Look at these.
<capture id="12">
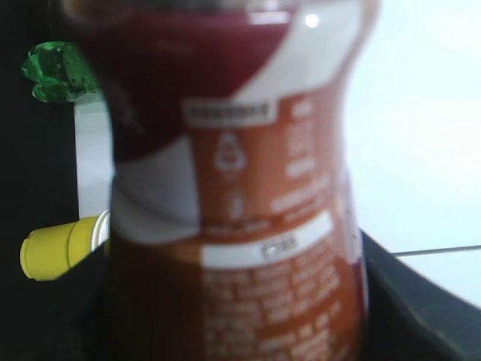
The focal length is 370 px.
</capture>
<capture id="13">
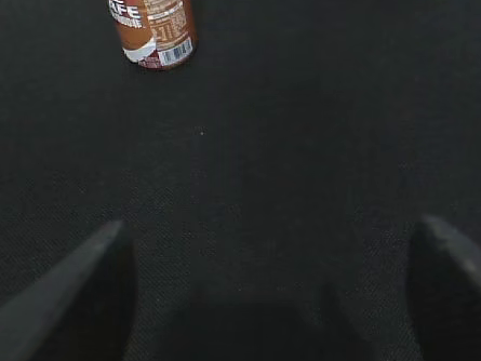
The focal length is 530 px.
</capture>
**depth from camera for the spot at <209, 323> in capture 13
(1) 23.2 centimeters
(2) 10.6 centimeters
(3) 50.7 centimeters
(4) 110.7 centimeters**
1

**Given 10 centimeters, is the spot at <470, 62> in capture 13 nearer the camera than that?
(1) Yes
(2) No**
2

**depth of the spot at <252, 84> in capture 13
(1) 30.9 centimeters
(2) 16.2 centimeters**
1

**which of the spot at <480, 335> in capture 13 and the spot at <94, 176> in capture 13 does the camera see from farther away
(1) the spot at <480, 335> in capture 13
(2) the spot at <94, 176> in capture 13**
2

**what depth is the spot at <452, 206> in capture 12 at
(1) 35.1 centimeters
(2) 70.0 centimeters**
1

